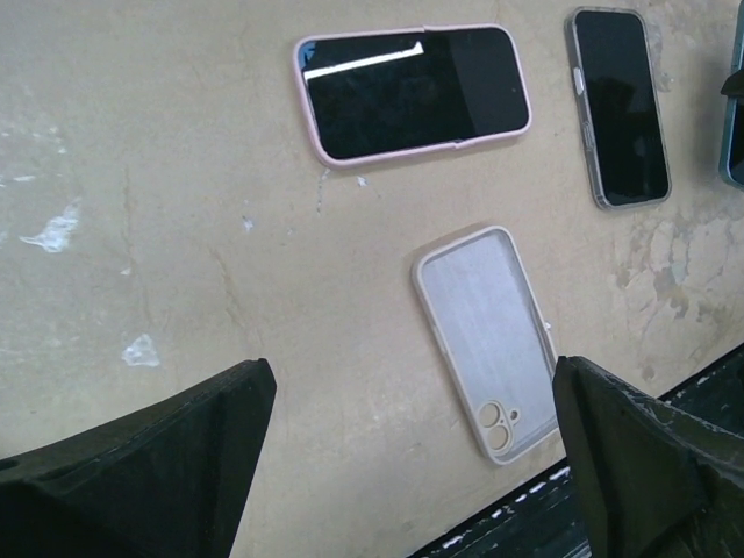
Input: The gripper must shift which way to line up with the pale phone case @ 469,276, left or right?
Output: Looks like right.
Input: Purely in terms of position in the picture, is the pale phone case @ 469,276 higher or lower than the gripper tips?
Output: In the picture, the pale phone case @ 469,276 appears higher than the gripper tips.
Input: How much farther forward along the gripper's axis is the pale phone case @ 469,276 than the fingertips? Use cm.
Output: 14.6 cm forward.
